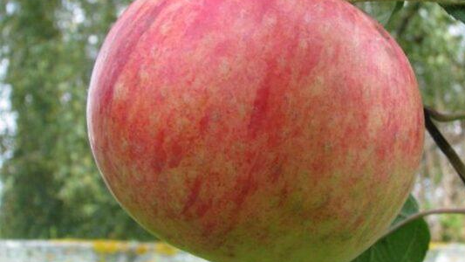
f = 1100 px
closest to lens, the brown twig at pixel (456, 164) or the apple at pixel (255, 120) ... The apple
